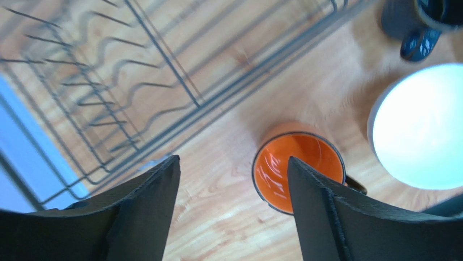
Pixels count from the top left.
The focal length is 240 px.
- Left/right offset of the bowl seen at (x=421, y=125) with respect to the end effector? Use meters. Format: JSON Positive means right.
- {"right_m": 0.222}
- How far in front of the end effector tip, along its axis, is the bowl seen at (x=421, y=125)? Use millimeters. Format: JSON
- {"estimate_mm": 105}
